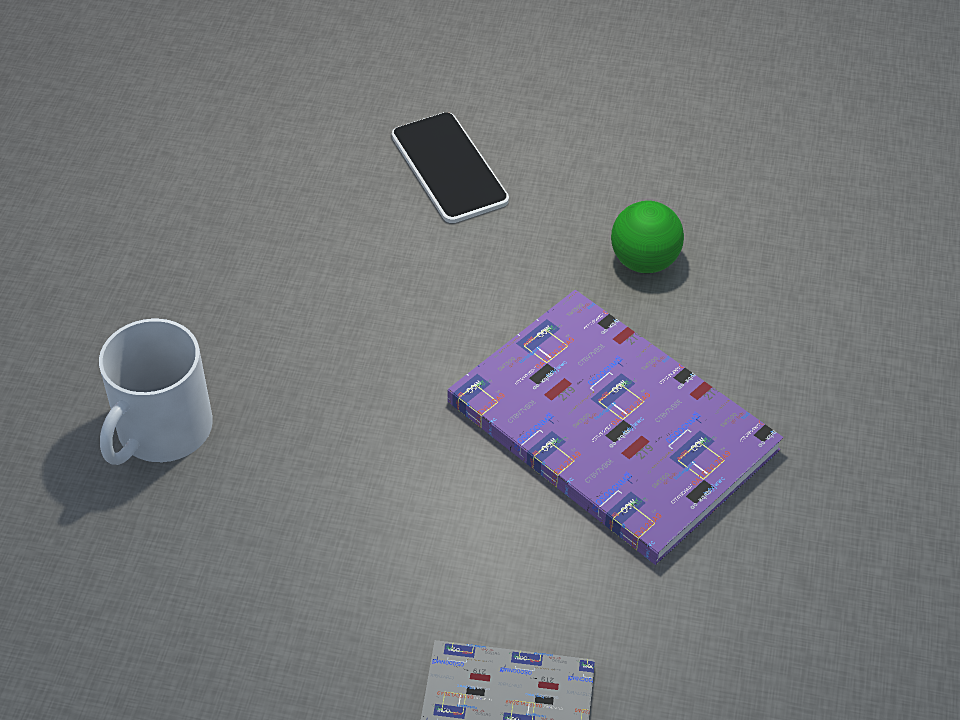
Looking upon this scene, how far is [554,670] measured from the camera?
127.0 cm

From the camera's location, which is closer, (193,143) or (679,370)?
(679,370)

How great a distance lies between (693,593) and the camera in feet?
4.346

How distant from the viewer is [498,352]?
146.0 centimetres

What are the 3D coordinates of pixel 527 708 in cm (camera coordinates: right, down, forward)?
(3.6, 26.2, 124.9)

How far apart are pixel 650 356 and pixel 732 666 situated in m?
0.300

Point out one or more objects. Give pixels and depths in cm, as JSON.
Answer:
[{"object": "phone", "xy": [450, 167], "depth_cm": 162.2}, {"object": "mug", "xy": [159, 413], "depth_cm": 135.4}]

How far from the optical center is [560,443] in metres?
1.397

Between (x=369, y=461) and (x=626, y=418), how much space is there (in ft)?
0.726

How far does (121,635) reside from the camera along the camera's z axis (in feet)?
4.259

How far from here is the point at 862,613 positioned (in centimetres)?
131.4

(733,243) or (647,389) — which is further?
(733,243)

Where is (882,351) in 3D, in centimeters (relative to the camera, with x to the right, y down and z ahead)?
(36.0, -0.8, 148.6)

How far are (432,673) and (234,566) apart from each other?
191mm

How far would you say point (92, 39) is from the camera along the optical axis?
1755 millimetres

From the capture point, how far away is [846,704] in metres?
1.263

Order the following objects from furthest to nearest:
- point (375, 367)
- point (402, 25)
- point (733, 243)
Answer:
point (402, 25)
point (733, 243)
point (375, 367)

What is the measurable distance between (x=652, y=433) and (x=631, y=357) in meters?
0.084
